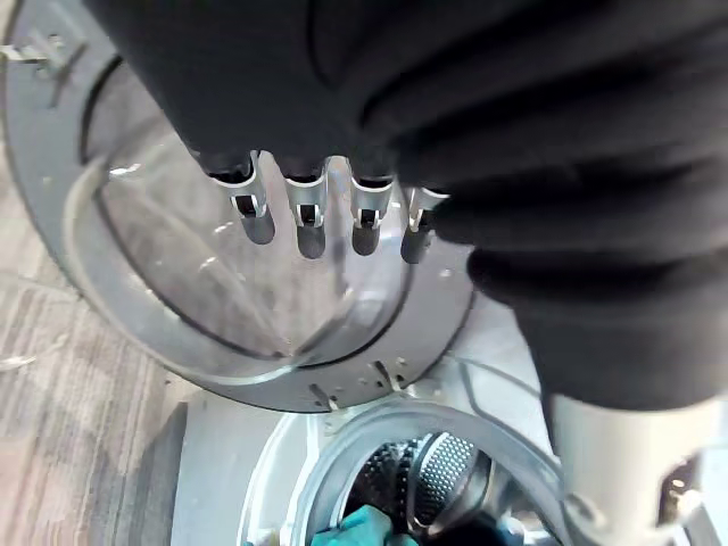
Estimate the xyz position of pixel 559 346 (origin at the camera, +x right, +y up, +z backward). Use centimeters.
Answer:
(4.4, -1.5, -8.2)

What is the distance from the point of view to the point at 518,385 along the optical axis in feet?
1.069

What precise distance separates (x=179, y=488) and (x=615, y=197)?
0.709m

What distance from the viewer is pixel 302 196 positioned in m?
0.145

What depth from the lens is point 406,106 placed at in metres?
0.062

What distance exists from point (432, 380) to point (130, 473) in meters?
0.490

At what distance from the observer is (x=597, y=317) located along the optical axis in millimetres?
65

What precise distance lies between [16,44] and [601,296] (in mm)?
321

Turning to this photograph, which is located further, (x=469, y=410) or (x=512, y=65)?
(x=469, y=410)

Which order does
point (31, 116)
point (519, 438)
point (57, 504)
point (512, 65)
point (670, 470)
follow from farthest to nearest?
point (57, 504) > point (519, 438) > point (31, 116) > point (670, 470) > point (512, 65)

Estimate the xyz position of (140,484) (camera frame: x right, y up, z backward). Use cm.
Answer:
(-35.5, -30.5, -52.4)

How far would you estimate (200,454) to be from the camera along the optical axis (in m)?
0.557

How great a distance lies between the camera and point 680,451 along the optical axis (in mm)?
75

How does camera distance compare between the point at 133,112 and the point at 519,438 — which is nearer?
the point at 133,112

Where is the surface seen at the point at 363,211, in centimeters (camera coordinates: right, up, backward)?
(-0.4, 3.2, -15.0)

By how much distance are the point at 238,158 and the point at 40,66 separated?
21.6cm

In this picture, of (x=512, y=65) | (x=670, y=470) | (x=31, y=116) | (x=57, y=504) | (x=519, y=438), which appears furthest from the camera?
(x=57, y=504)

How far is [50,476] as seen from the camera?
44.7 cm

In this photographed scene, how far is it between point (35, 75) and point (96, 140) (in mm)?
45

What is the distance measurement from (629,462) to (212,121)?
133mm

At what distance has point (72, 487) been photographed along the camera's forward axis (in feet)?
1.509

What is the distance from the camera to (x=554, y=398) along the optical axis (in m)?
0.102

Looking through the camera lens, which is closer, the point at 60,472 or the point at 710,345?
the point at 710,345
